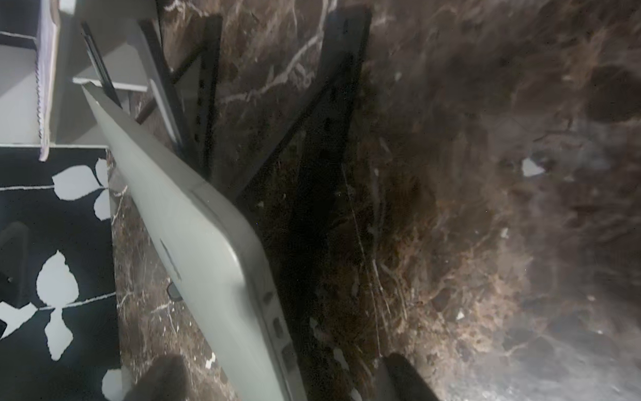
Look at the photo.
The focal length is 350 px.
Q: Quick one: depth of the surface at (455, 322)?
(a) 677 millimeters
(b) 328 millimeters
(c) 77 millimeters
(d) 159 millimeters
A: (d)
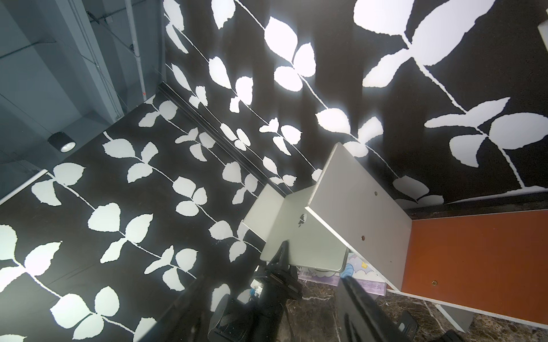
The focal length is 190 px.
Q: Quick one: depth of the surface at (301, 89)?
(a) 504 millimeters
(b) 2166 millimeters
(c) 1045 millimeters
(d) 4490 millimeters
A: (a)
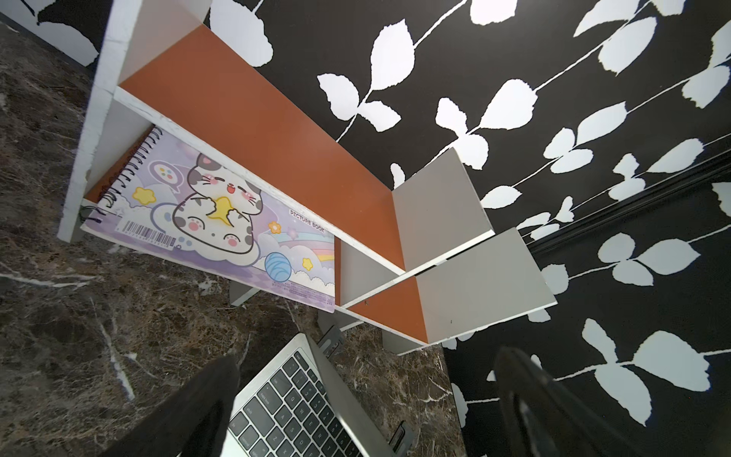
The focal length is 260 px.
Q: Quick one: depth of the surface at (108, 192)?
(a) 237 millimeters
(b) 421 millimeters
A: (a)
